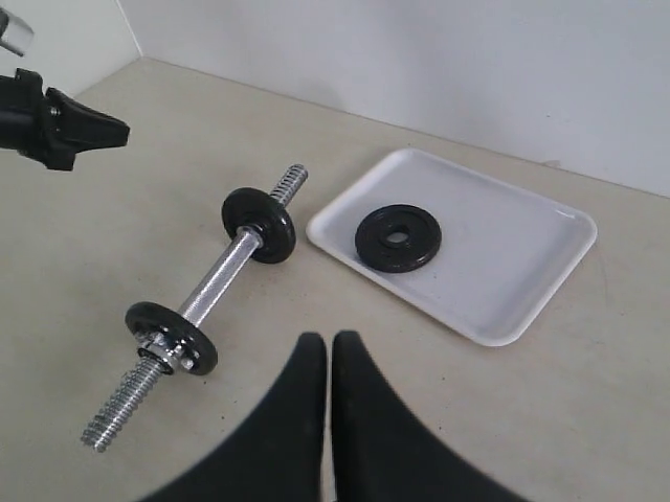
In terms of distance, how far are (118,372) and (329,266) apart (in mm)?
234

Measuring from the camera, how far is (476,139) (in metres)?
0.66

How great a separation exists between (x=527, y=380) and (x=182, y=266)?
38.5cm

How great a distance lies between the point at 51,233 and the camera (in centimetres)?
68.8

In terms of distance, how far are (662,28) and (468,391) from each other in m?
0.35

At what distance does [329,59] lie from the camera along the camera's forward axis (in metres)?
0.72

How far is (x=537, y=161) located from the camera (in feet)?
2.05

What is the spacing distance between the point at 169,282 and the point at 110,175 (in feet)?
0.89

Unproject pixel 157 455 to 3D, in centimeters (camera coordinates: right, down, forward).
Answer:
(-14.8, 19.1, 43.9)

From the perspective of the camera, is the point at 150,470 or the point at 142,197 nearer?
the point at 150,470

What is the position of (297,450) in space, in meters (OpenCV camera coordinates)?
(-0.005, 0.030, 0.071)

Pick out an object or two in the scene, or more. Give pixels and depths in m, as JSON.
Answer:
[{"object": "white tray", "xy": [503, 267], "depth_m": 0.520}, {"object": "dumbbell bar", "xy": [215, 286], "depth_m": 0.494}, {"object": "black plate", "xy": [398, 238], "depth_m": 0.566}]

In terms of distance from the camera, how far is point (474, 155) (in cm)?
66.1

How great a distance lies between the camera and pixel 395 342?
1.572 feet

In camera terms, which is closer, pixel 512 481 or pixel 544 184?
pixel 512 481

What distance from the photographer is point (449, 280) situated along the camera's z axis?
0.52 m

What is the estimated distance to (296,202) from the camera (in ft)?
2.14
